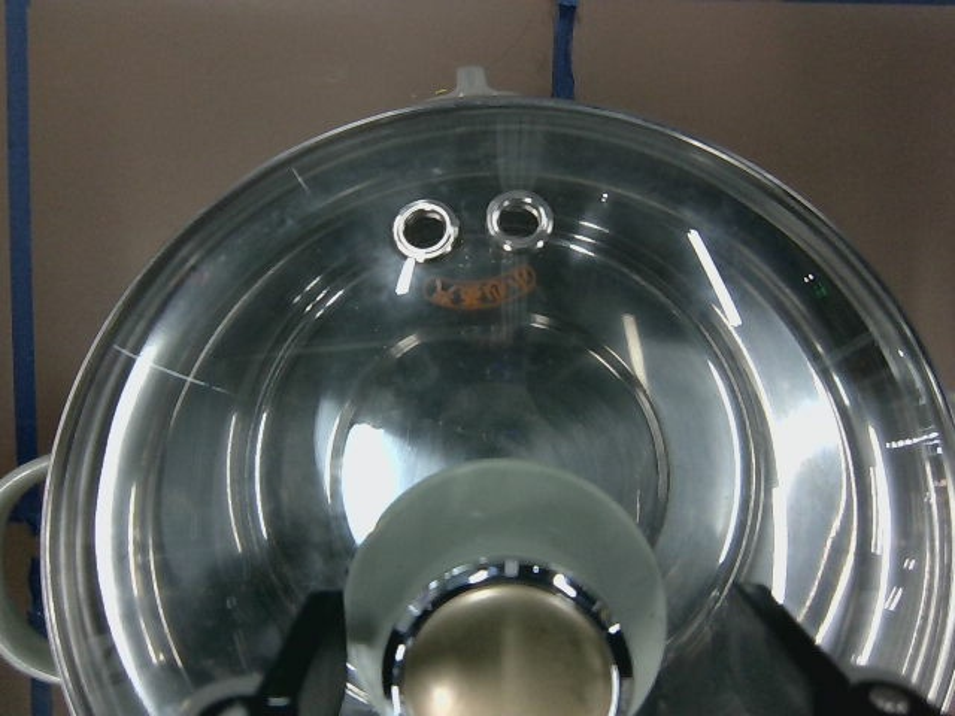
So is the lid left of the fingers, or right of them?
Answer: left
Relative to the claw's center line in the wrist camera, how far up or down is the lid? Give it in cm. No need to be exact. Use signs: + is down.
Answer: -7
What distance along the pointing axis separates the jaws from the lid? Give it in cm. No need to be exact.
Answer: 10
